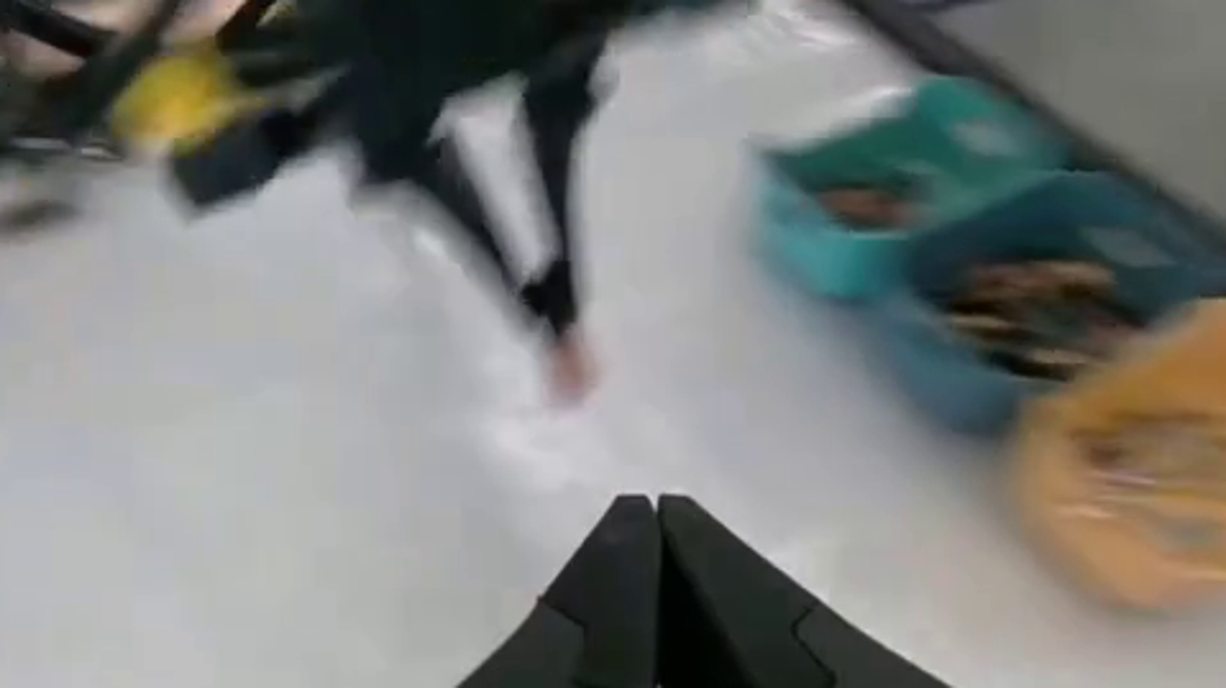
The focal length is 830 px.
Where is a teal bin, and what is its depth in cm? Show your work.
Pixel: (961, 141)
Edge pixels: (771, 257), (1001, 100)
Apparent size = sqrt((1001 - 771)^2 + (257 - 100)^2) = 278 px
True size ≈ 16.7 cm
Distance from the camera = focal length * true size / apparent size = 830 * 16.7 / 278 = 49.9 cm
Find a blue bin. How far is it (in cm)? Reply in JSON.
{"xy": [1081, 218], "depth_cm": 46.2}
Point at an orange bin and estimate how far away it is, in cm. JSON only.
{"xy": [1206, 456], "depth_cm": 40.1}
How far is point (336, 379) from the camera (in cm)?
45.6
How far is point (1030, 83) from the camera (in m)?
1.99
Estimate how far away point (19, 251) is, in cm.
52.7
